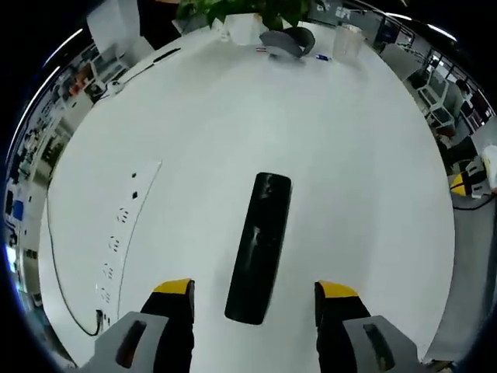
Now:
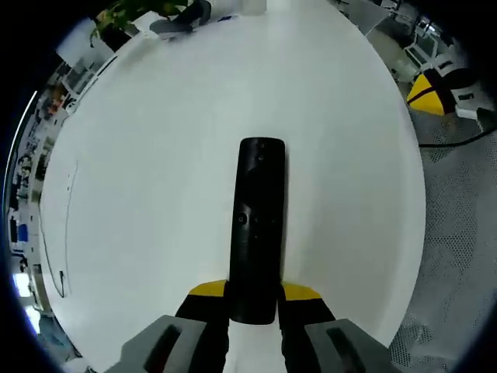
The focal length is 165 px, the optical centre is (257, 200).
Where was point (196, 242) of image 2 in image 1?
[388, 272]
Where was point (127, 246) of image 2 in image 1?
hidden
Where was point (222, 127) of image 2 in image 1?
[393, 192]
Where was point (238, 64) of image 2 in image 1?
[379, 132]
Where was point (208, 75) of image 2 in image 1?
[365, 134]
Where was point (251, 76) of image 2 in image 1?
[392, 149]
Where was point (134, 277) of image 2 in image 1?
hidden
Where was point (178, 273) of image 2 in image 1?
[374, 299]
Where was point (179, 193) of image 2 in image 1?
[379, 239]
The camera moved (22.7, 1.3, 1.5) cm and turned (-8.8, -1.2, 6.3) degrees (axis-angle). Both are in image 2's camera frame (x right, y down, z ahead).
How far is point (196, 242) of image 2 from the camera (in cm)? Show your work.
In image 1: (388, 272)
Lens distortion: too large to triangulate
Estimated depth ≈ 13.2 cm
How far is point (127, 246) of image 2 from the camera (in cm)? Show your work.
In image 1: hidden, so can't triangulate
Estimated depth ≈ 13.5 cm
